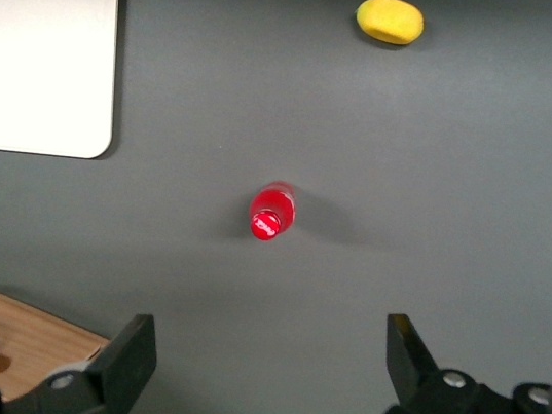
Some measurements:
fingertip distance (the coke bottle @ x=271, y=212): 24 cm
